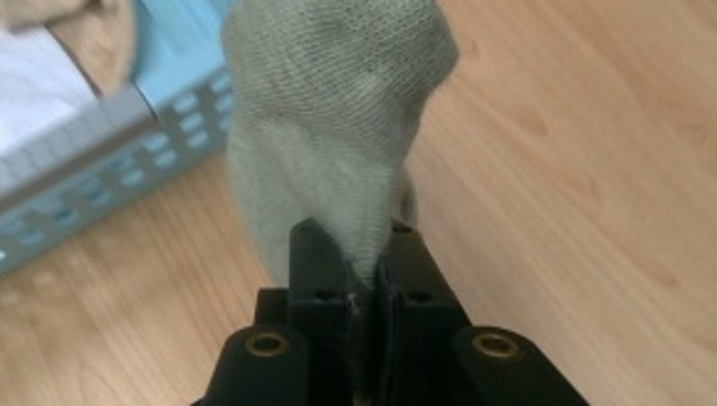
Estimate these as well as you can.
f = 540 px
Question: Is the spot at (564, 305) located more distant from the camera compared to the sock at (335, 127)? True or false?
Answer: true

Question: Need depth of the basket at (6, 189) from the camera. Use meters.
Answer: roughly 0.137 meters

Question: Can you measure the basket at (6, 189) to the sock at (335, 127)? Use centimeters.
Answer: roughly 10.2 centimeters

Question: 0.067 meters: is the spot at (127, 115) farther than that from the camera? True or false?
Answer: true

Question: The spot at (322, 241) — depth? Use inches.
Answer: roughly 3.9 inches

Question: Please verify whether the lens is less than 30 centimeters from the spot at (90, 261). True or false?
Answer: true

